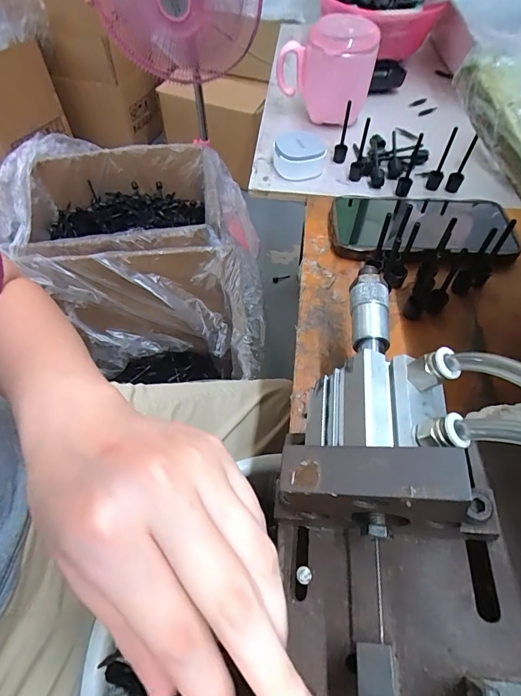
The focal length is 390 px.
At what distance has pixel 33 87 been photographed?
4.729 feet

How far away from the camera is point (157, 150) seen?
3.127 ft

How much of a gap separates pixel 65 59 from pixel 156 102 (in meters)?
0.356

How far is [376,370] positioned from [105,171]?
1.007 meters

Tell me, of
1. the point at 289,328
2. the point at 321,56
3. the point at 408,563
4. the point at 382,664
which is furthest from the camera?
the point at 289,328

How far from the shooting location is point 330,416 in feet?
0.677

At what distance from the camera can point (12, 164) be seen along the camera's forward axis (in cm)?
81.5

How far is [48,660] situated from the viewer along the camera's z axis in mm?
304

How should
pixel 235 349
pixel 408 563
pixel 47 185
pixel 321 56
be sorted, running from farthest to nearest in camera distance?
pixel 47 185 → pixel 235 349 → pixel 321 56 → pixel 408 563

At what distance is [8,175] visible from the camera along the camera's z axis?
80.6 centimetres

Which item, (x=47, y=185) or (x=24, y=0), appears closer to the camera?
(x=47, y=185)

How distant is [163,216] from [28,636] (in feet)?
2.766

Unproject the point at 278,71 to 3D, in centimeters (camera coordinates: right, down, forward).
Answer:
(2.2, -33.0, 46.6)

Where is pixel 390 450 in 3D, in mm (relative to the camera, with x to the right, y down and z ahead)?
(51, 40, 154)

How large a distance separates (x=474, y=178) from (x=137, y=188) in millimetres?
824

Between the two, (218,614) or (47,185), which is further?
(47,185)

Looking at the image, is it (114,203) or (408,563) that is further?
(114,203)

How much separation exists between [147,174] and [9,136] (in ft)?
3.381

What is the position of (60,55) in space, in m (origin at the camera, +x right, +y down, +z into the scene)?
(-0.780, -1.138, 1.520)

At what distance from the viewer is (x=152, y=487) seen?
0.419 feet

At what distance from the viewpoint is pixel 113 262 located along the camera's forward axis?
0.739m

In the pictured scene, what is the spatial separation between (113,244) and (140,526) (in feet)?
2.399

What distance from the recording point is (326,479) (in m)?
0.155
